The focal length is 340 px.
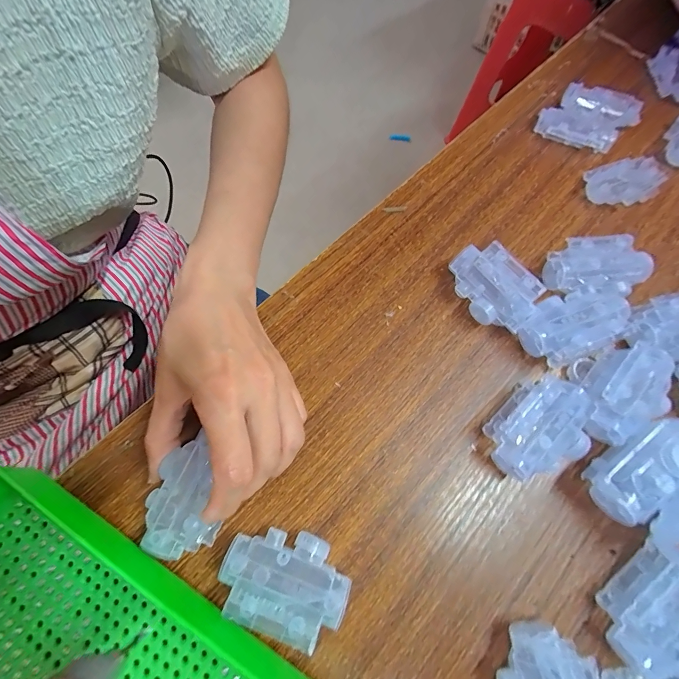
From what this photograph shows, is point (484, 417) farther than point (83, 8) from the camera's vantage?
Yes

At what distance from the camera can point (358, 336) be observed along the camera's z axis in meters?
0.26

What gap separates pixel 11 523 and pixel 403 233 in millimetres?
330

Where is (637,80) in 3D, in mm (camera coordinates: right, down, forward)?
(311, -271, 359)

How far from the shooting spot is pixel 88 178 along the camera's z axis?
209 millimetres

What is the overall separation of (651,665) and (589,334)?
177 mm

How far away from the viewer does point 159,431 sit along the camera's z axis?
207 mm

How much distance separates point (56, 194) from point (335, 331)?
0.630ft

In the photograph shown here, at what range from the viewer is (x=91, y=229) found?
0.28 meters

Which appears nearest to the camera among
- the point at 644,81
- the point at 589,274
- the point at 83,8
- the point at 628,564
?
the point at 83,8

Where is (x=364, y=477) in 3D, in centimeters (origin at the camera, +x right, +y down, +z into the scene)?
(1.7, 9.1, 22.7)

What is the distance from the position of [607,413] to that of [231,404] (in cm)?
22.7

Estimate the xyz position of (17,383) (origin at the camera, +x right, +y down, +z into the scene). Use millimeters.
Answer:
(-283, 39, 302)

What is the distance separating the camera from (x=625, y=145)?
0.33 metres

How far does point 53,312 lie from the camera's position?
294 millimetres

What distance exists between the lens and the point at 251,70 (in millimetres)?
267

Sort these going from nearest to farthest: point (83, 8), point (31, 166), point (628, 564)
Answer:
point (83, 8)
point (31, 166)
point (628, 564)

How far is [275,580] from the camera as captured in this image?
183mm

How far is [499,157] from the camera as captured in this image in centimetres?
31.5

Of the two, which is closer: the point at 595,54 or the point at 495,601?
the point at 495,601

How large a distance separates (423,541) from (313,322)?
16.4 centimetres

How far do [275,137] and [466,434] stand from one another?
0.899 ft

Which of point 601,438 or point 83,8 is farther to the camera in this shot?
point 601,438
